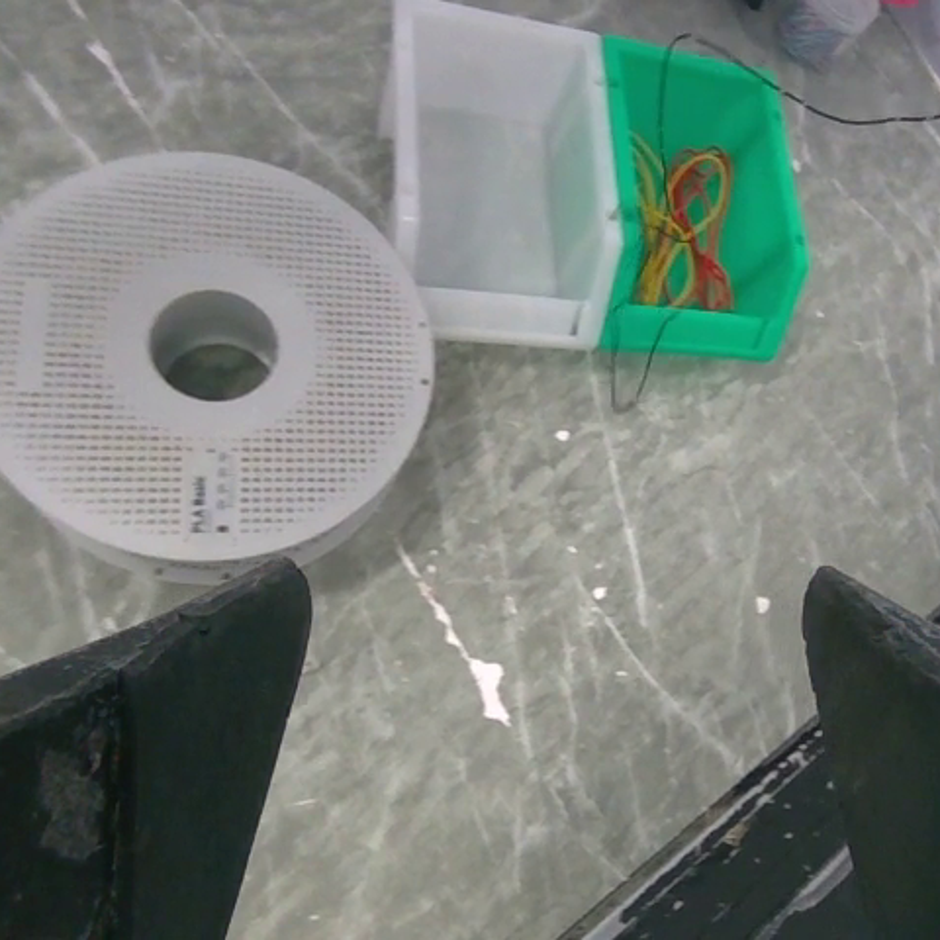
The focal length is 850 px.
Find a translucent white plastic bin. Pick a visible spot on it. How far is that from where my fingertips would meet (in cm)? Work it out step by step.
Where the fingertips would meet: pixel (552, 574), depth ≈ 14.9 cm
Translucent white plastic bin: pixel (494, 102), depth ≈ 53.6 cm
Ahead = object depth - fingertip depth = 53.6 - 14.9 = 38.7 cm
Right of the fingertips ≈ -5.3 cm
Down from the fingertips ≈ -25.4 cm
Total distance = sqrt(ahead^2 + right^2 + down^2) = sqrt(38.7^2 + (-5.3)^2 + (-25.4)^2) = 46.6 cm
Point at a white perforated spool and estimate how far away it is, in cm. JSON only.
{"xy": [194, 488], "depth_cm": 36.1}
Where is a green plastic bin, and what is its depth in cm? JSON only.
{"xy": [725, 112], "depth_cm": 55.7}
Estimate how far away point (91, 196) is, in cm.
38.0
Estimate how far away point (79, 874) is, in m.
0.08
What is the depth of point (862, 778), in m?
0.12
